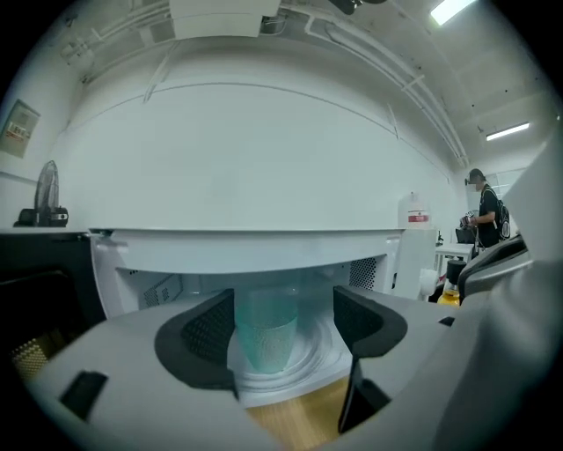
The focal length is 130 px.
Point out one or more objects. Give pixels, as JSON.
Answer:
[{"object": "teal translucent cup", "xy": [266, 329]}]

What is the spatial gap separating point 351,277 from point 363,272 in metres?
0.030

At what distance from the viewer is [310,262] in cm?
10.3

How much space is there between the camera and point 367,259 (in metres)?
0.169

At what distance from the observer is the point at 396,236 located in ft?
0.474

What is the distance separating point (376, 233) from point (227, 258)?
0.146 m

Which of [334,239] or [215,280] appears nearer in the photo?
[334,239]

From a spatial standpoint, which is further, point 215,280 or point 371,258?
point 215,280

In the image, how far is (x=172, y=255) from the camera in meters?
0.072

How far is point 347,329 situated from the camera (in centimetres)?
6.0

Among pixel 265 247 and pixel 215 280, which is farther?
pixel 215 280

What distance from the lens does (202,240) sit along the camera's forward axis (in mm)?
78

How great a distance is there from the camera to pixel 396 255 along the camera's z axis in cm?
14.6

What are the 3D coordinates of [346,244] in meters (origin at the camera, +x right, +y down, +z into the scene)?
(0.058, 0.018, 0.113)

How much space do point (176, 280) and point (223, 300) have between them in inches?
9.57

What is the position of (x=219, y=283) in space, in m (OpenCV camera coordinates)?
(-0.163, 0.152, 0.310)

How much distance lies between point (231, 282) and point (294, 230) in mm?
298

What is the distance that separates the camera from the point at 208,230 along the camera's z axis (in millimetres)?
77
